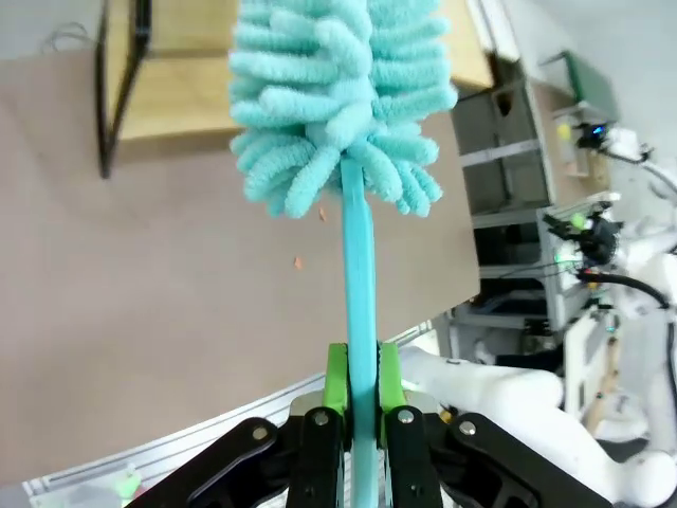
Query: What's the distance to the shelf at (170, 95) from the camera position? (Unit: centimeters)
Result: About 36.1 cm.
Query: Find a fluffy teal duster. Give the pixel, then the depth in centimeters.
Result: (339, 95), 12.0 cm
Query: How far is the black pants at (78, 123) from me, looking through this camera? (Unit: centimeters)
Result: I can't find the black pants in this picture.
